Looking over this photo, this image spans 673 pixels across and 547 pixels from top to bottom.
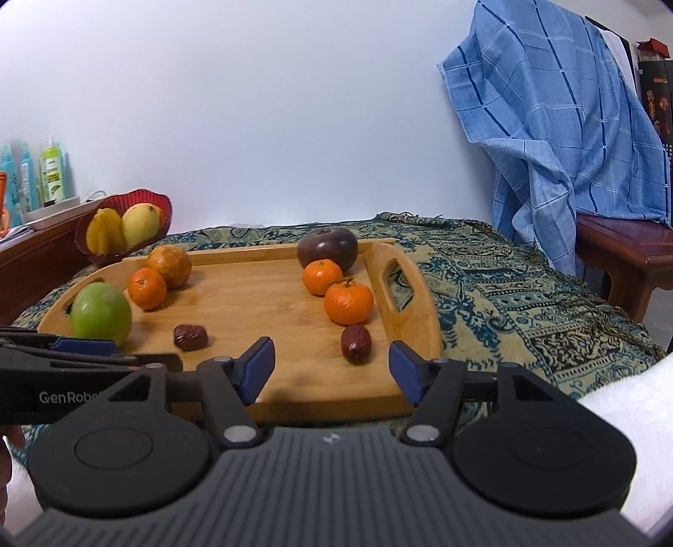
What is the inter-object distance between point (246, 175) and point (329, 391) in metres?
0.654

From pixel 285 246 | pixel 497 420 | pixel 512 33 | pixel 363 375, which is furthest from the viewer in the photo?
pixel 512 33

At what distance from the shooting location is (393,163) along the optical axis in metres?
0.710

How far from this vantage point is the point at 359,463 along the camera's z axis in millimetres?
48

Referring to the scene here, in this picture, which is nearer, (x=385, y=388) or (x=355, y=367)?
(x=385, y=388)

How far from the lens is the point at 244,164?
2.295 feet

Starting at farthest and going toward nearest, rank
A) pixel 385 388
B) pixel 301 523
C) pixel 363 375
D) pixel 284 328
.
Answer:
pixel 284 328 > pixel 363 375 > pixel 385 388 > pixel 301 523

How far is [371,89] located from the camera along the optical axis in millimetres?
645

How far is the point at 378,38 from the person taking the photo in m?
0.595

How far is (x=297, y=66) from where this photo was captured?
0.619 metres

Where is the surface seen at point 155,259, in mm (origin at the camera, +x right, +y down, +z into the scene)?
(-193, -10, 301)

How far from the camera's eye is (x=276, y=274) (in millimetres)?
348

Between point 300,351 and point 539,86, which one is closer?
point 300,351

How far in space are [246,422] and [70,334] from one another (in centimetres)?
29.7

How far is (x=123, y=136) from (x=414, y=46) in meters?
0.783

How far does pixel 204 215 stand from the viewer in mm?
739

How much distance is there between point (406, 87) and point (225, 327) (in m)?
0.674

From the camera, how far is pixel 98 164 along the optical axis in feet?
2.186

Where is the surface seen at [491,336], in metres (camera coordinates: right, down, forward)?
(0.131, 0.056, 0.233)

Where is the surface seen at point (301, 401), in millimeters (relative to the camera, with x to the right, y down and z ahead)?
(-17, 71, 156)

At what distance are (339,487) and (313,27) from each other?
813mm

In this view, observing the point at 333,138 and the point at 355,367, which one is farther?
the point at 333,138

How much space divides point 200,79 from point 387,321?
0.725 meters
